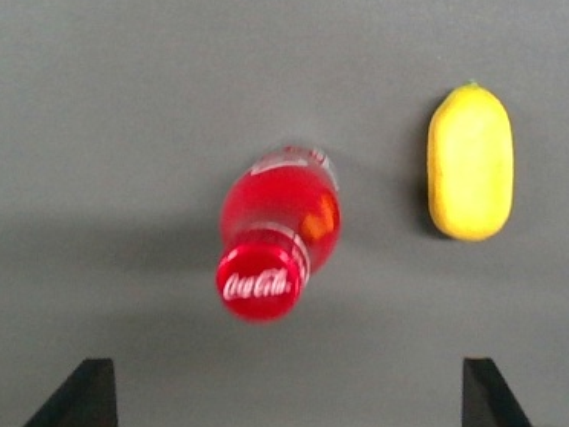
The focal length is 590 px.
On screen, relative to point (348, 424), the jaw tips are higher.
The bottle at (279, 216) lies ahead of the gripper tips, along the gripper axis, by 6 centimetres.
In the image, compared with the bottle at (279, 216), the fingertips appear lower.
